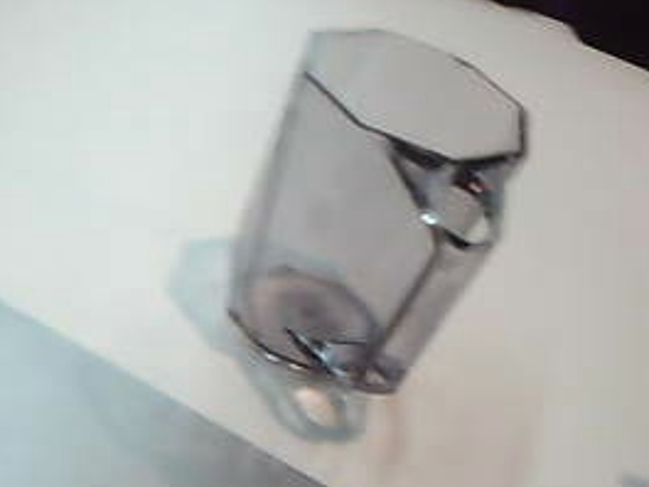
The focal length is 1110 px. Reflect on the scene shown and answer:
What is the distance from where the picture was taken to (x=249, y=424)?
37.6cm

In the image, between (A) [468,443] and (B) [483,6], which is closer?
(A) [468,443]

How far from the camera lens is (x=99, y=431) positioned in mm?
322

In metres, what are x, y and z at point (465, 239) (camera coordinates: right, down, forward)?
(0.041, -0.001, 0.340)

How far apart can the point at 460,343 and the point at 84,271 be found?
0.154m

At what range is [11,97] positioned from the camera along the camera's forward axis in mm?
491

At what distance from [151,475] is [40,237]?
13.7 cm

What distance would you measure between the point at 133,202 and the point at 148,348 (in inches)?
3.52

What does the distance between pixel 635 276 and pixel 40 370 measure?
1.033 feet

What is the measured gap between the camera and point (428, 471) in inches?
15.28

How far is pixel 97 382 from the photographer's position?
0.338 metres

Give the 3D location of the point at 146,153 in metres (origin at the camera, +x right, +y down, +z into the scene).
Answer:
(-0.078, -0.040, 0.491)

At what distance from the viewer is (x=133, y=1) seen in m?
0.610

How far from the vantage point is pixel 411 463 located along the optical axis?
38.9cm

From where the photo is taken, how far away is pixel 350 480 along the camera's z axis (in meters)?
0.371

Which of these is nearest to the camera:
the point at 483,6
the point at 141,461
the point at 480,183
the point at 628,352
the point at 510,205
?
the point at 141,461

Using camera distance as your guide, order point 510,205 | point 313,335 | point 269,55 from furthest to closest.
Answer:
point 269,55
point 510,205
point 313,335

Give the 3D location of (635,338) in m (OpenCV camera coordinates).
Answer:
(0.132, 0.042, 0.503)

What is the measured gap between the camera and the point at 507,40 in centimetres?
73.7

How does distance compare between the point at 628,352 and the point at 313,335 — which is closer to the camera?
the point at 313,335

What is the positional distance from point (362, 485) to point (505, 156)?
0.379ft

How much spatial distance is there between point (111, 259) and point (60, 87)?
125 millimetres

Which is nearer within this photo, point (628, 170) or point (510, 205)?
point (510, 205)
